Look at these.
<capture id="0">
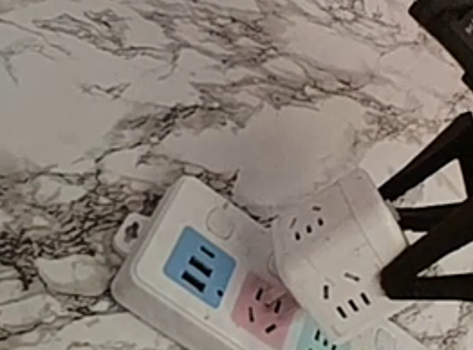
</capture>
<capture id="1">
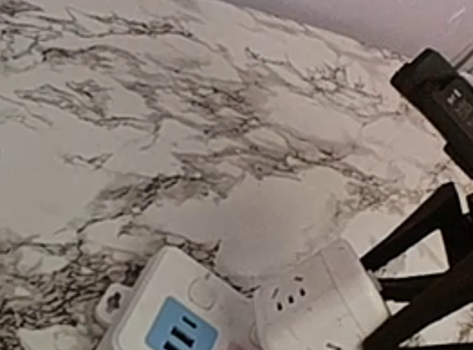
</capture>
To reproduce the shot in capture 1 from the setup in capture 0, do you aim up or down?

Up.

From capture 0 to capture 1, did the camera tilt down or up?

Up.

